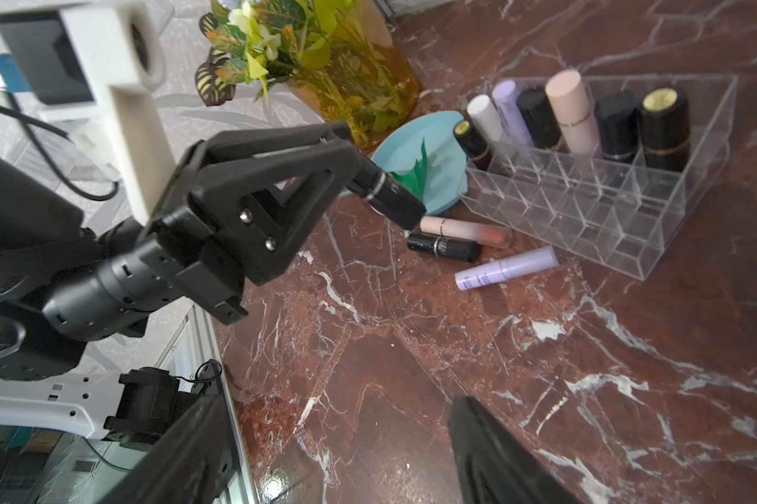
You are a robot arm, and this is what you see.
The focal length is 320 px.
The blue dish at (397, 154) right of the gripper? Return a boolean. true
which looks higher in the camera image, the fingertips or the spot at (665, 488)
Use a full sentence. In the camera image, the fingertips appear higher than the spot at (665, 488).
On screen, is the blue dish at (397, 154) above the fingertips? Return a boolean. True.
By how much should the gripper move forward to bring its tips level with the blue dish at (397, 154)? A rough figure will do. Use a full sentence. The remaining forward travel before the fingers are even with the blue dish at (397, 154) is 39 cm.
